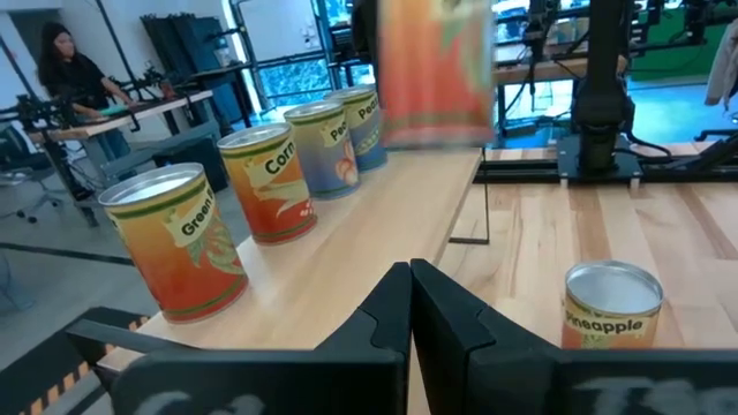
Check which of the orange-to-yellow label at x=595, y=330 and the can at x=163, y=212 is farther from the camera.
orange-to-yellow label

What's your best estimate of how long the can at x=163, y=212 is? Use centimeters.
11.3

